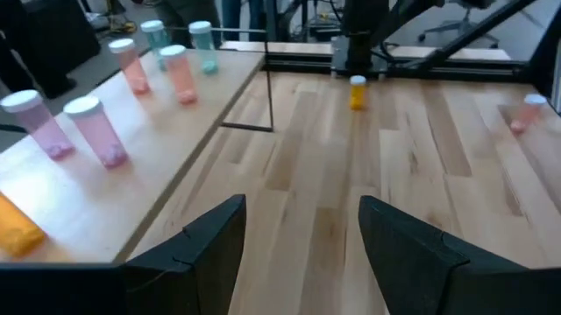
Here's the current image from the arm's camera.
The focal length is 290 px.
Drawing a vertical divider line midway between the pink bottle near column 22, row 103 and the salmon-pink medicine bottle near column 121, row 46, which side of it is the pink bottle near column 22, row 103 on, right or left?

left

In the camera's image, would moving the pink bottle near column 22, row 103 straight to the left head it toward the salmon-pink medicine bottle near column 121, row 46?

no

